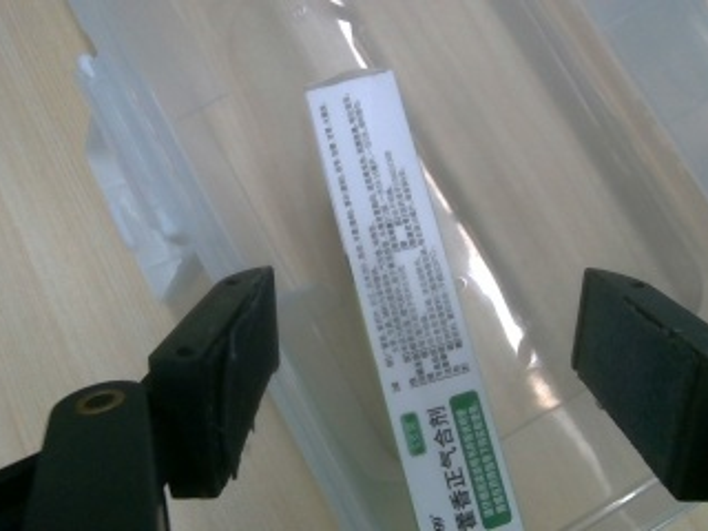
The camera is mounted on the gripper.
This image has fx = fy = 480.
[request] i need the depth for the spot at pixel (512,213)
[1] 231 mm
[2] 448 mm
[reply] 1
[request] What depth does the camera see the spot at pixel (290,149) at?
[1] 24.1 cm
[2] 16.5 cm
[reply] 1
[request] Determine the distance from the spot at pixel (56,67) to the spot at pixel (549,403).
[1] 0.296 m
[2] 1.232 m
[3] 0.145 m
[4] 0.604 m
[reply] 1
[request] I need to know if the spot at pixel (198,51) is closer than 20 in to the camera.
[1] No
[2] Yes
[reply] 2
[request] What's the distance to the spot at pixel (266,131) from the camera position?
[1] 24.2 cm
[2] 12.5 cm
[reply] 1
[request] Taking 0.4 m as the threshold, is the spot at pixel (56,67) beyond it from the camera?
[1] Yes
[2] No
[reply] 2
